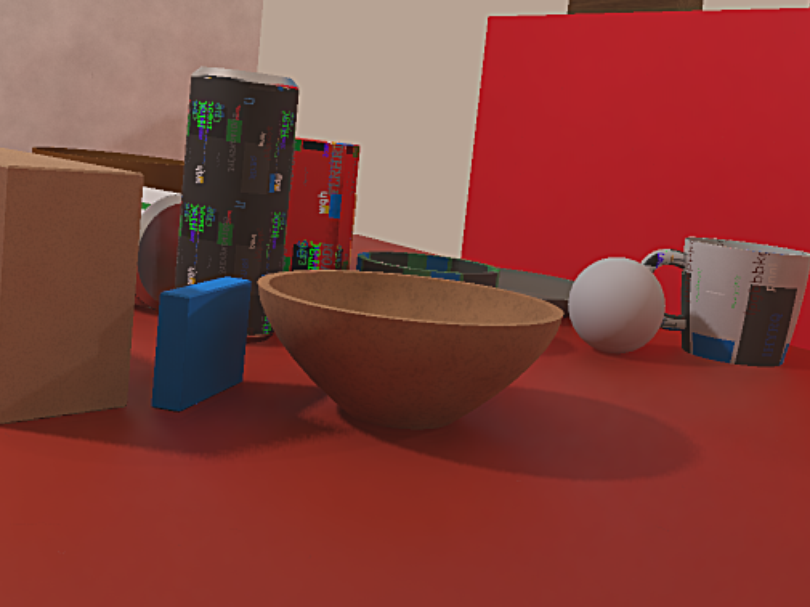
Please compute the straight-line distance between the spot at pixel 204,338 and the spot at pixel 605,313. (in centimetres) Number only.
25.6
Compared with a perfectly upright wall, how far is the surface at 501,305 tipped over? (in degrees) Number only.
18
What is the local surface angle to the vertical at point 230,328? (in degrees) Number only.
0
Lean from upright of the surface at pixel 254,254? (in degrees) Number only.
0
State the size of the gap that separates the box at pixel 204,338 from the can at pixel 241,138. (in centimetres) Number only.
7.1
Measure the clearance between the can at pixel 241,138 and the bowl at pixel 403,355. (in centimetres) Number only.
6.9
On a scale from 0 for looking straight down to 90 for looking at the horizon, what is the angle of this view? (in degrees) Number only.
81
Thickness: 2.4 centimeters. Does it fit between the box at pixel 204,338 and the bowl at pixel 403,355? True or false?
False.
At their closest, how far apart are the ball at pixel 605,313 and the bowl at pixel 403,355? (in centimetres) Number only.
13.3
